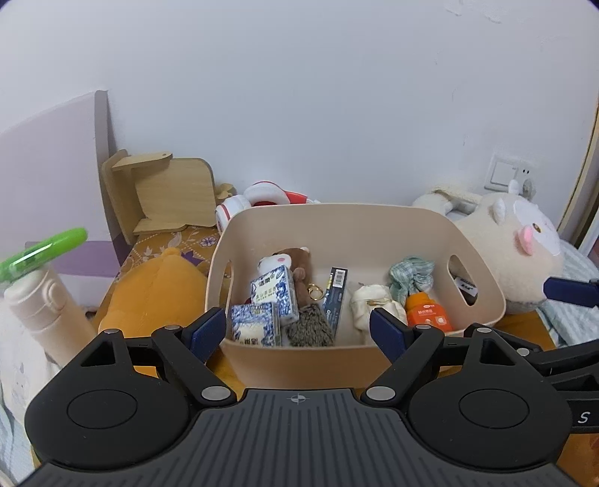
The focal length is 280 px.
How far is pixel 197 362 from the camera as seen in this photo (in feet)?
0.245

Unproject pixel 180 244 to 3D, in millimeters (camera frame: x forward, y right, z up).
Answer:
(471, -214, 3)

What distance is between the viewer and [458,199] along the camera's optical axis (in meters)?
0.432

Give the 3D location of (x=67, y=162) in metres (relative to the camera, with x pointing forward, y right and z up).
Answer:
(0.385, -0.450, 0.163)

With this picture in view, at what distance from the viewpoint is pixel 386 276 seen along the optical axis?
40.5 centimetres

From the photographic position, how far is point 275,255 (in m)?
0.341

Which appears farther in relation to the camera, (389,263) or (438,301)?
(389,263)

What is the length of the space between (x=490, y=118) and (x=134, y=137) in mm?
704

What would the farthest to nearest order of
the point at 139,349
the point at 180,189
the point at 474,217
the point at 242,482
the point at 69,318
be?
1. the point at 180,189
2. the point at 474,217
3. the point at 69,318
4. the point at 139,349
5. the point at 242,482

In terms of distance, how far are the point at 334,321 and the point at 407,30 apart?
0.468m

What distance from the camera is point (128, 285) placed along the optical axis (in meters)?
0.254

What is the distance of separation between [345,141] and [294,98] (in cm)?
11.7

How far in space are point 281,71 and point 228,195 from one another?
235mm

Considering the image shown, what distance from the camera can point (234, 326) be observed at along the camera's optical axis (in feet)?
0.841

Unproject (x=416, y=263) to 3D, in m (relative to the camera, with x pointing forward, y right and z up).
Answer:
(0.356, 0.158, -0.023)

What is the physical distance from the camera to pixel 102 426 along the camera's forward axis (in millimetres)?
40

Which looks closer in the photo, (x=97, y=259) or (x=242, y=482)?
(x=242, y=482)

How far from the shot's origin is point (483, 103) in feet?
1.333

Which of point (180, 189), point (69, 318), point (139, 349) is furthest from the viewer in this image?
point (180, 189)

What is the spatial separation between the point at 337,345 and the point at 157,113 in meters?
0.480

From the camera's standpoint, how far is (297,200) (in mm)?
518

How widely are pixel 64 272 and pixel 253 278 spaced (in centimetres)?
51.4

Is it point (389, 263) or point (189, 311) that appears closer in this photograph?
point (189, 311)
